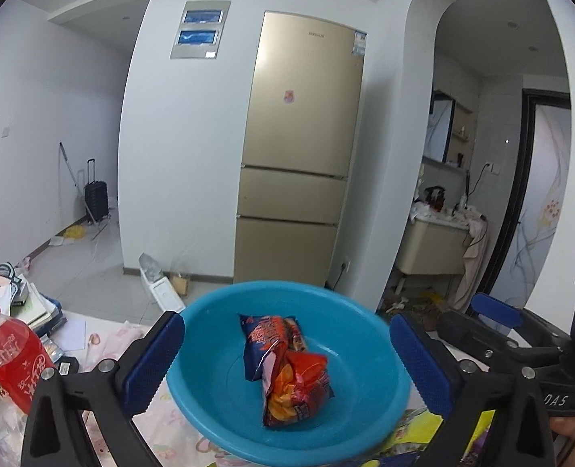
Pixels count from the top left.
range to the point at [201, 243]	5.8 ft
red pack (x, y)	[297, 392]
dist the point at [142, 77] to the point at [225, 200]	3.7 ft
distance from the blue basin at [215, 372] to the point at [291, 101]	3.6 ft
